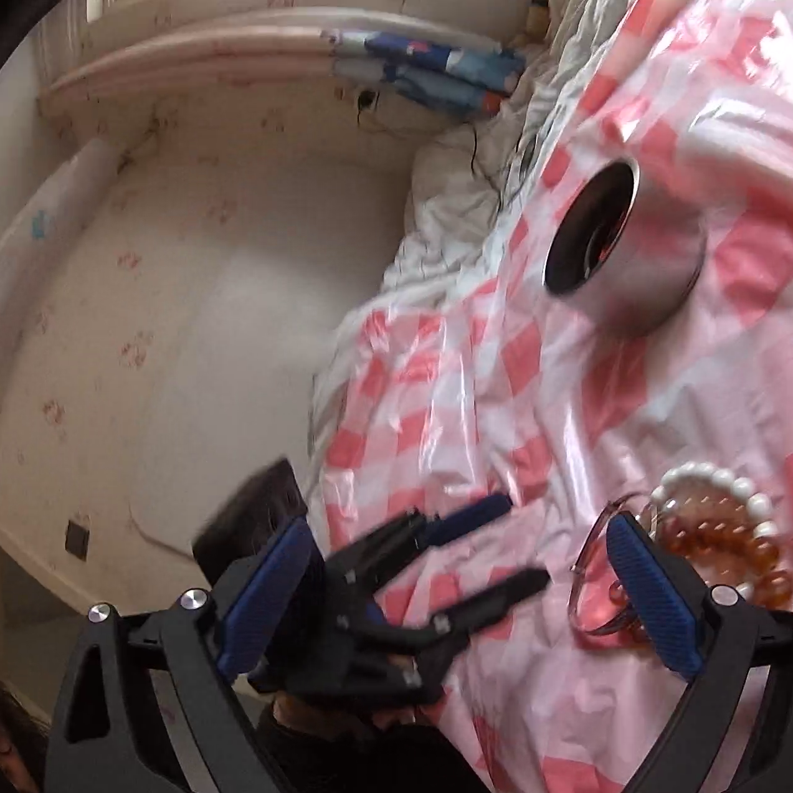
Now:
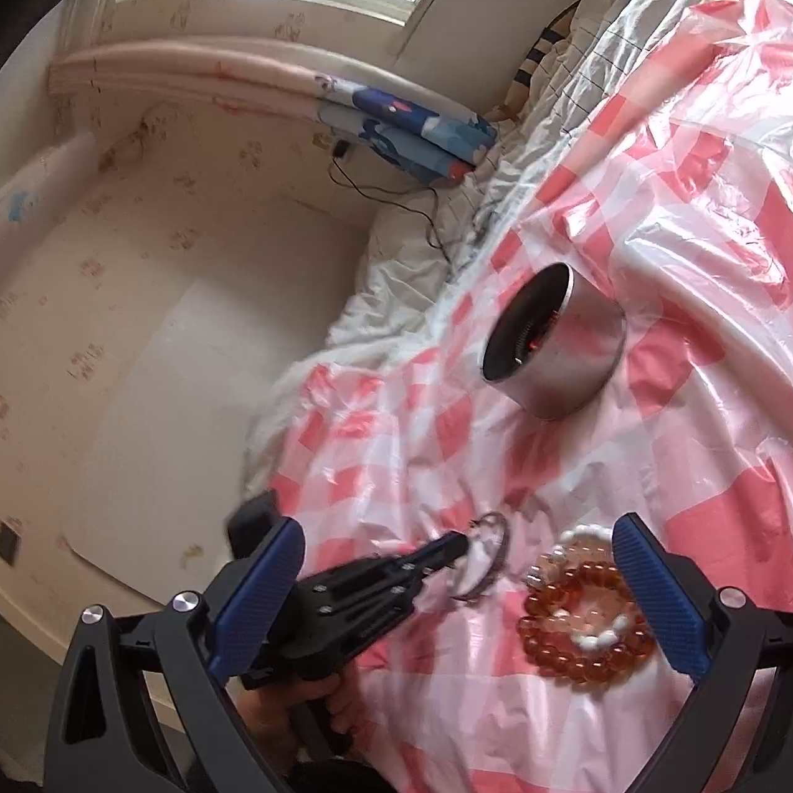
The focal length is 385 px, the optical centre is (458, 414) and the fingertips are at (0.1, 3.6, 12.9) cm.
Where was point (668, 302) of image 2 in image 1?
[753, 189]
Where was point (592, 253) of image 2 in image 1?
[652, 150]
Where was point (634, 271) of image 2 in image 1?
[706, 159]
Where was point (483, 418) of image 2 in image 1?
[553, 344]
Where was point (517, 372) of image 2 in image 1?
[588, 282]
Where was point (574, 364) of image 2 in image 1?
[652, 269]
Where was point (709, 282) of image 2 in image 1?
out of view
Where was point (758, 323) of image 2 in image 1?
out of view
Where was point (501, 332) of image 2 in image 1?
[562, 244]
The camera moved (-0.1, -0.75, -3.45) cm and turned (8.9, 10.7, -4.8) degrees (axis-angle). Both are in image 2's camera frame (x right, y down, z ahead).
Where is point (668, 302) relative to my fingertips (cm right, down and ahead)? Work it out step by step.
Same point in image 1: (753, 189)
Lens distortion: too large to triangulate
Depth ≈ 16.9 cm
Right of the camera ≈ 10.7 cm
Down from the camera ≈ -5.7 cm
From the fingertips = (right, down, depth) − fingertips = (10.7, -5.7, 16.9) − (0.1, 3.6, 12.9) = (10.6, -9.3, 4.0) cm
Between the fingers? no
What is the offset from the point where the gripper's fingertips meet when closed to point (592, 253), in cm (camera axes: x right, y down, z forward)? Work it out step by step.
Same point in image 1: (652, 150)
Lens distortion: too large to triangulate
Depth ≈ 25.1 cm
Right of the camera ≈ 9.7 cm
Down from the camera ≈ -11.8 cm
From the fingertips = (right, down, depth) − fingertips = (9.7, -11.8, 25.1) − (0.1, 3.6, 12.9) = (9.6, -15.4, 12.2) cm
Between the fingers? no
